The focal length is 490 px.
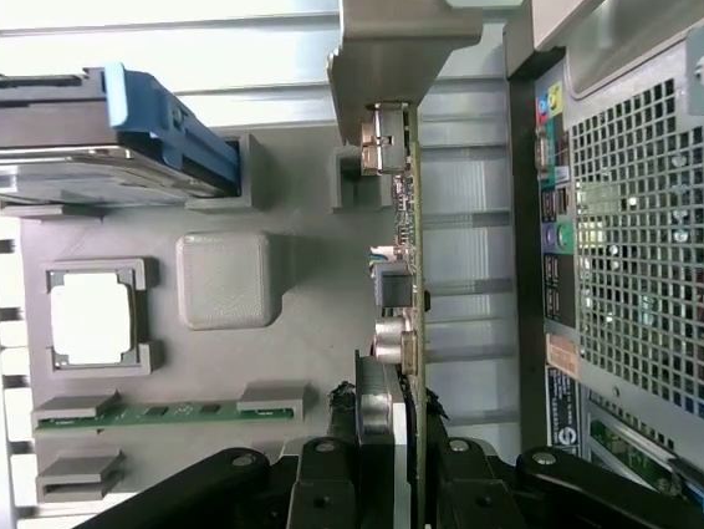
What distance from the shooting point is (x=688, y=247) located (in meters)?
0.154

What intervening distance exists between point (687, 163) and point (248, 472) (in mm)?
157

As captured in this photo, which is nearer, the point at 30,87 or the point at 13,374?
the point at 30,87

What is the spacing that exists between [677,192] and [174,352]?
0.841 ft

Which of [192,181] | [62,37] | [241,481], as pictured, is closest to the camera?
[241,481]

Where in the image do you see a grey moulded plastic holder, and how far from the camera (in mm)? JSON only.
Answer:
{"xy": [290, 205], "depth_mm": 282}

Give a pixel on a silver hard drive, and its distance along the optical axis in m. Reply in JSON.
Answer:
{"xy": [66, 143], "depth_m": 0.132}

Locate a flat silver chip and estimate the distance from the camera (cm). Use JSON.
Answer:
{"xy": [91, 318], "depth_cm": 26.8}

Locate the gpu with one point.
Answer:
(412, 269)

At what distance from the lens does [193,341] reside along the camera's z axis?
28.5cm

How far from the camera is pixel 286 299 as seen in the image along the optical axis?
0.935 feet

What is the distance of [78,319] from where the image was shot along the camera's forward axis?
267 mm

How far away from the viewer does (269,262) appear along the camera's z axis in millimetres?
144

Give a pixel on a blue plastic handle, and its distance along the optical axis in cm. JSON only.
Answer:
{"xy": [171, 131], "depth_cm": 14.8}

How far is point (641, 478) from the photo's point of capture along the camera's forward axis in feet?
0.666

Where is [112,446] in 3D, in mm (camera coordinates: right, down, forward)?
(-139, 105, 285)

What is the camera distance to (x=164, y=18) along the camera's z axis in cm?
28.2

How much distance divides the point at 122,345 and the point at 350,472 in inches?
8.34

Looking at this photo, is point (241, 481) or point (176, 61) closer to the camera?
point (241, 481)

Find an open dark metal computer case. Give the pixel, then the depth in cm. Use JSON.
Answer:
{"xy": [637, 232], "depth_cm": 18.1}

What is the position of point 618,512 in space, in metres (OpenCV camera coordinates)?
(0.047, 0.043, 0.084)

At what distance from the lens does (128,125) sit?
12.4 cm

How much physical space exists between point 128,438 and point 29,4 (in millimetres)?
258
